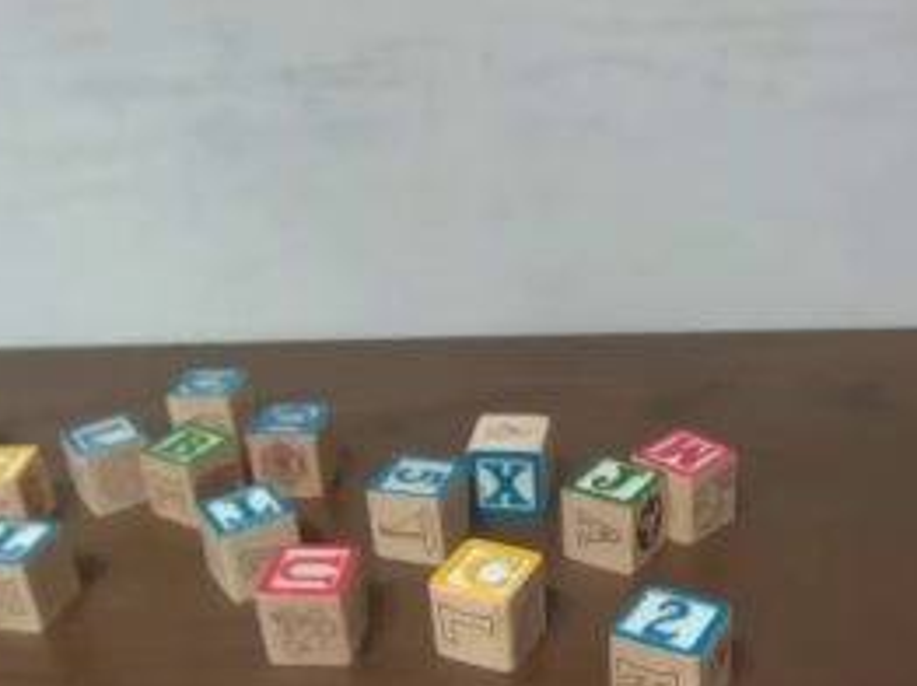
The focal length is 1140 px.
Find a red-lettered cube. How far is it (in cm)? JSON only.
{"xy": [313, 614], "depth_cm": 37.6}
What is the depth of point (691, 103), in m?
0.554
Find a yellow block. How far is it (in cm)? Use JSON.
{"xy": [484, 572], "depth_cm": 37.5}
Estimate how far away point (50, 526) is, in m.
0.420
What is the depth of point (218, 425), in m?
0.516
